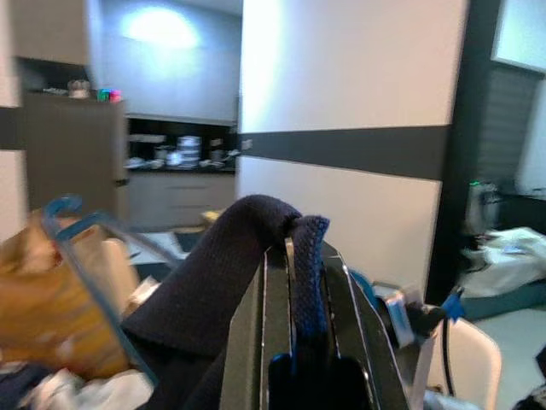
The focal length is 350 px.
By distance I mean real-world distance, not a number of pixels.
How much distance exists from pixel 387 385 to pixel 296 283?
0.026m

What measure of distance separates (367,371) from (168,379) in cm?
7.6

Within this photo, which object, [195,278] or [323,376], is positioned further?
[195,278]

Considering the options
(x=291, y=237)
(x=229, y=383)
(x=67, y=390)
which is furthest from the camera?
(x=67, y=390)

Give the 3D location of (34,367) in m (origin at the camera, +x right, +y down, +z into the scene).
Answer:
(-0.347, 0.233, 0.497)

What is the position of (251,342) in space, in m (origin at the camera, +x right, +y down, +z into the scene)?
(-0.005, 0.026, 0.067)

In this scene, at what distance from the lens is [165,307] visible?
0.112 meters

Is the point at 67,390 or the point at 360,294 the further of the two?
the point at 67,390

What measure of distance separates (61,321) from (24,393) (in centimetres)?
9.4

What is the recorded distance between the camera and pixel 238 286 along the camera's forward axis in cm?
10.8

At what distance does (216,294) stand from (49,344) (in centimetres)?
53.8

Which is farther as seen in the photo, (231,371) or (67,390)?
(67,390)

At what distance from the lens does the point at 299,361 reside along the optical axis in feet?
0.219

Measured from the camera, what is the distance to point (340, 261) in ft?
0.272

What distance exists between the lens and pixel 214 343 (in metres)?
0.106

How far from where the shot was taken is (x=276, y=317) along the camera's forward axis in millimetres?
70

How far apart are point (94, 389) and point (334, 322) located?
566 millimetres

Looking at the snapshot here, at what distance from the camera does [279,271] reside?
3.19 inches

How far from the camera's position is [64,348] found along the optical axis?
516 millimetres

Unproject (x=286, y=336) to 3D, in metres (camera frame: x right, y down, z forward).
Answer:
(0.002, 0.025, 0.067)

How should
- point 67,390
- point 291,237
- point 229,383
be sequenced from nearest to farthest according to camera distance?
point 229,383, point 291,237, point 67,390

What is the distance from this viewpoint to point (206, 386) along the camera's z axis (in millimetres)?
86
